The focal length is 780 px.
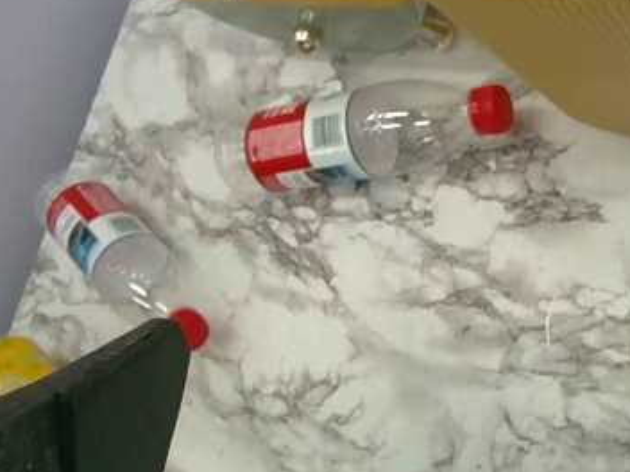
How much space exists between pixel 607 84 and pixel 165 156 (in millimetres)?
460

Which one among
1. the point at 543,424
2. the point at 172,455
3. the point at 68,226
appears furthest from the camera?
the point at 68,226

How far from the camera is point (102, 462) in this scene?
117 millimetres

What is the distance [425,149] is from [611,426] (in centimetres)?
23.2

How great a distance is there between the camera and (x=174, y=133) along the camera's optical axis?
727mm

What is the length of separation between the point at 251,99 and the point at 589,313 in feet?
1.164

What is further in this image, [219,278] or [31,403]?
[219,278]

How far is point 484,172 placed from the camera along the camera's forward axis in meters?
0.517

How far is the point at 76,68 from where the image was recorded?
2.770 feet

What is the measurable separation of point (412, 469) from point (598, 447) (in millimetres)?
125

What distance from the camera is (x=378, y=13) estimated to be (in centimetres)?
49.8

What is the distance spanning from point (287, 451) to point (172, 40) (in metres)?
0.411

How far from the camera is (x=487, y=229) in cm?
50.5

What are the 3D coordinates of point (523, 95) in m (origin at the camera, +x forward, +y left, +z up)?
(0.512, -0.142, 0.095)

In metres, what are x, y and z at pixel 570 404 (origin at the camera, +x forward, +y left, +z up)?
(0.441, -0.150, -0.100)

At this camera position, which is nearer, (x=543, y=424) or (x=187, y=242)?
(x=543, y=424)

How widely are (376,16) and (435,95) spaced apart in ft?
0.270

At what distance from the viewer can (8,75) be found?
0.798 meters

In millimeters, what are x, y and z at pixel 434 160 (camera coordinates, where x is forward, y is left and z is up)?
(545, -85, 54)

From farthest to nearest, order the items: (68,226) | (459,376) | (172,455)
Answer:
(68,226)
(172,455)
(459,376)

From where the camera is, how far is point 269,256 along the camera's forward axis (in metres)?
0.619

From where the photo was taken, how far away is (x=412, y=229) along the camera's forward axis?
54.2 centimetres

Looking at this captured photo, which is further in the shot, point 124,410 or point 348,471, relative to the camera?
point 348,471
